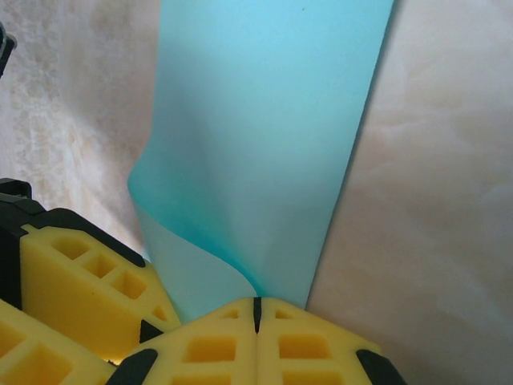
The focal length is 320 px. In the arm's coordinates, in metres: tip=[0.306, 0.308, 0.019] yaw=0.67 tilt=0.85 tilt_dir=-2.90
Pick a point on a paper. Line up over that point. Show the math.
Paper: at (264, 120)
Where the gripper would land: (274, 307)
Gap right in the image ≈ -0.003 m
Gap up in the image ≈ 0.057 m
Image right, in the arm's axes = (cos(yaw), sin(yaw)) = (cos(0.67), sin(0.67)) = (0.784, 0.621)
Image up, in the arm's axes = (-sin(yaw), cos(yaw)) = (-0.621, 0.784)
Move = gap right * image right + gap up * image up = -0.003 * (0.784, 0.621) + 0.057 * (-0.621, 0.784) = (-0.038, 0.043) m
New position = tip + move = (0.306, 0.308) + (-0.038, 0.043) = (0.268, 0.351) m
Distance to move = sqrt((-0.038)^2 + 0.043^2) = 0.057 m
Lined up already (within 0.02 m)? 0.057 >= 0.02, so no
